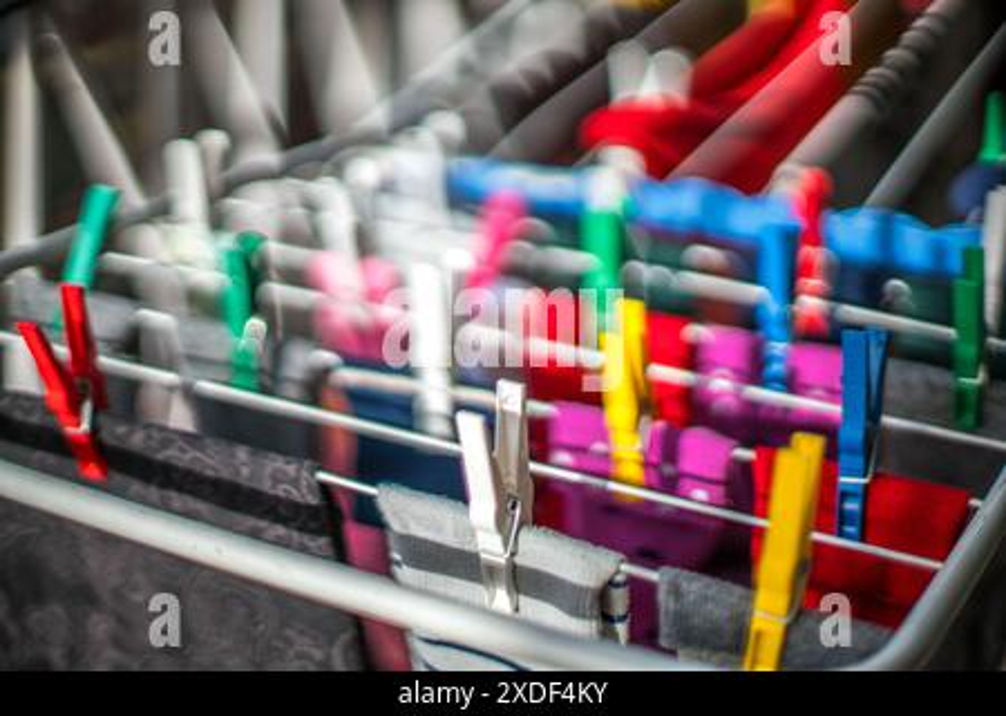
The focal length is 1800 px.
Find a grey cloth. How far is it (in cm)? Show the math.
Location: (539, 578)
Endpoints: (390, 544), (627, 614)
Span in pixels = sqrt((627 - 390)**2 + (614 - 544)**2) = 247 px
Physical span ~ 8.3 cm
Depth = focal length * physical span / span in pixels = 1800 * 8.3 / 247 = 60.5 cm
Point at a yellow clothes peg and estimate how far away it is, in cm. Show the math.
Location: (785, 549)
Endpoints: (761, 670), (805, 432)
Span in pixels = sqrt((805 - 761)**2 + (670 - 432)**2) = 242 px
Physical span ~ 7.5 cm
Depth = focal length * physical span / span in pixels = 1800 * 7.5 / 242 = 55.8 cm
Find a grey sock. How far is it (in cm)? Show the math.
Location: (729, 616)
Endpoints: (660, 607), (872, 652)
Span in pixels = sqrt((872 - 660)**2 + (652 - 607)**2) = 217 px
Physical span ~ 7.1 cm
Depth = focal length * physical span / span in pixels = 1800 * 7.1 / 217 = 58.9 cm
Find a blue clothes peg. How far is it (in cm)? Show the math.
Location: (859, 424)
Endpoints: (848, 538), (868, 330)
Span in pixels = sqrt((868 - 848)**2 + (538 - 330)**2) = 209 px
Physical span ~ 7.0 cm
Depth = focal length * physical span / span in pixels = 1800 * 7.0 / 209 = 60.3 cm
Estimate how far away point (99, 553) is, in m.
0.716
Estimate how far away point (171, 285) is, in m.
0.813
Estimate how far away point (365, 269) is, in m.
0.781
